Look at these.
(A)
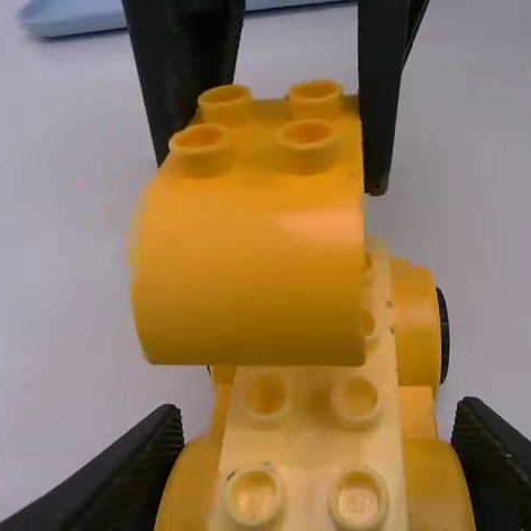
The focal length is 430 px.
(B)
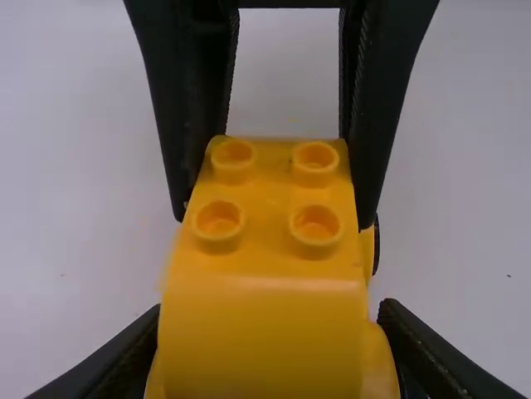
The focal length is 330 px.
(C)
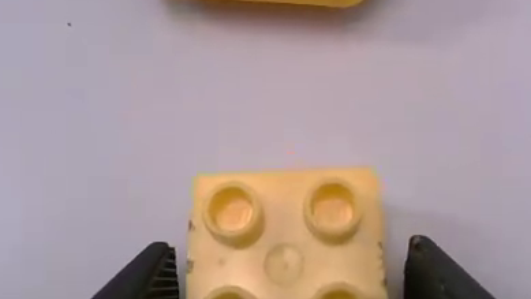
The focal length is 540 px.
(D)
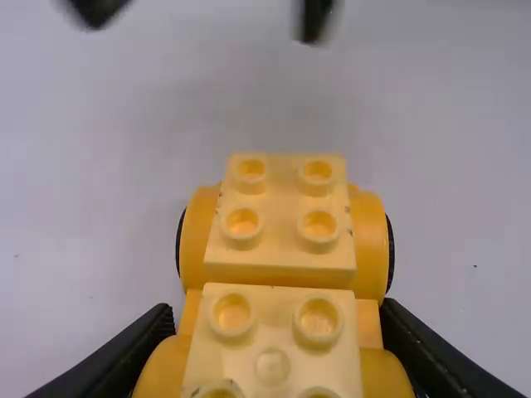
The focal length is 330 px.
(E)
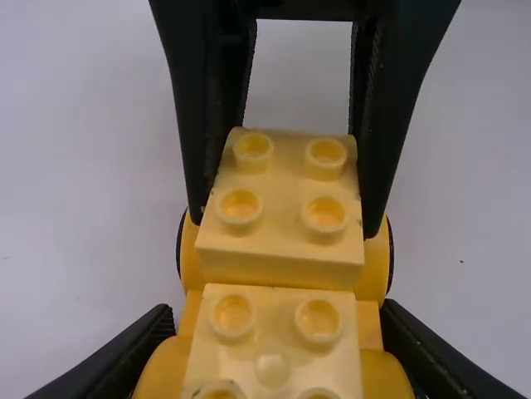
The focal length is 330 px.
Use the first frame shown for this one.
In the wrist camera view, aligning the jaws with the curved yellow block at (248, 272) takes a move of 0 in left and 2 in up.
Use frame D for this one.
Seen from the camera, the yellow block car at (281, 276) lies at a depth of 3 in.
